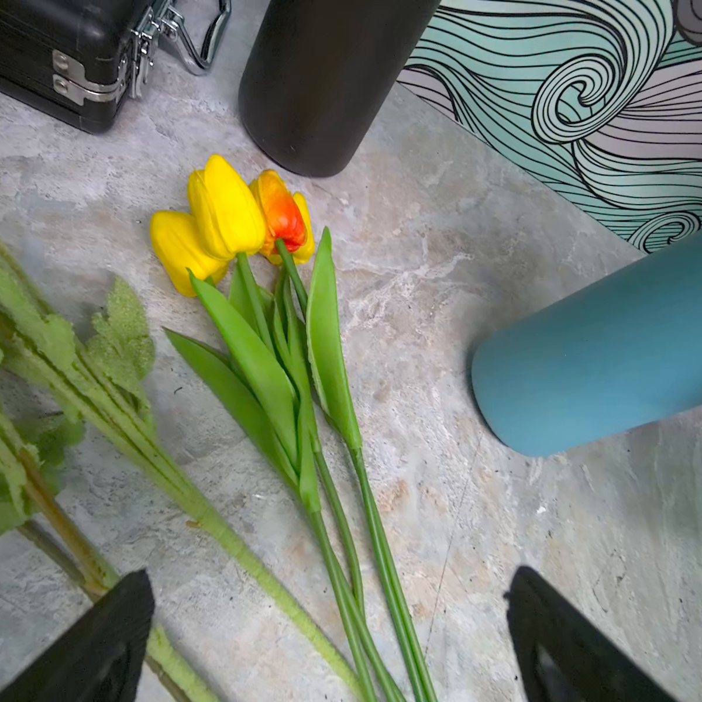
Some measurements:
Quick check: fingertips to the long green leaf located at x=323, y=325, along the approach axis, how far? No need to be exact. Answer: approximately 6 inches
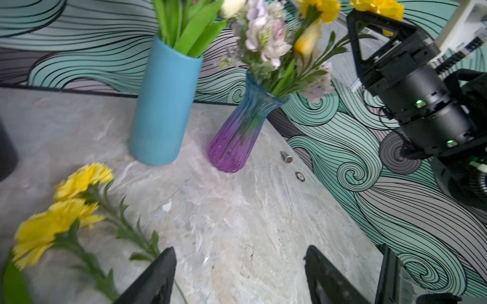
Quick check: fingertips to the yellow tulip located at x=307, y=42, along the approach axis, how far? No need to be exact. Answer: approximately 11 inches
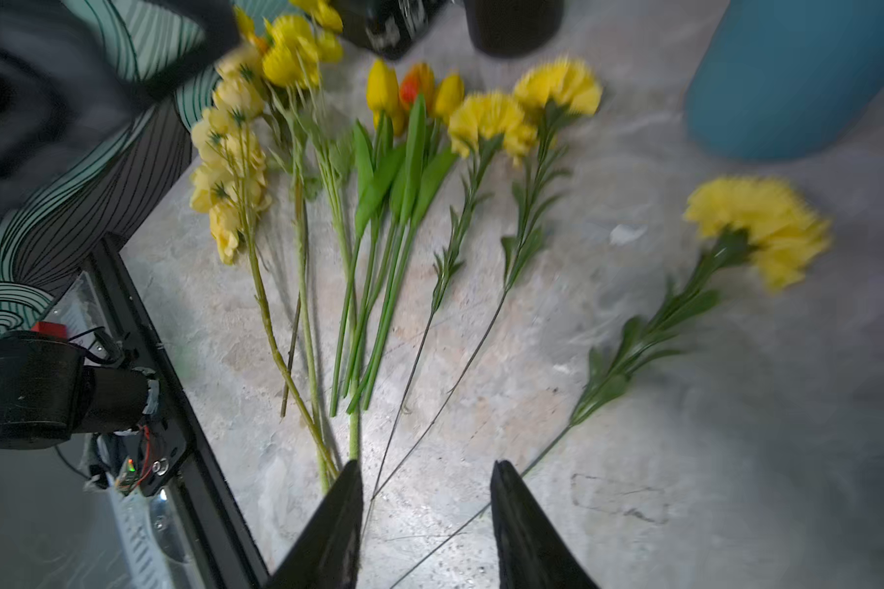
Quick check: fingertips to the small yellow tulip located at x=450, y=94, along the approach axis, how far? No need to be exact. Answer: approximately 13 inches
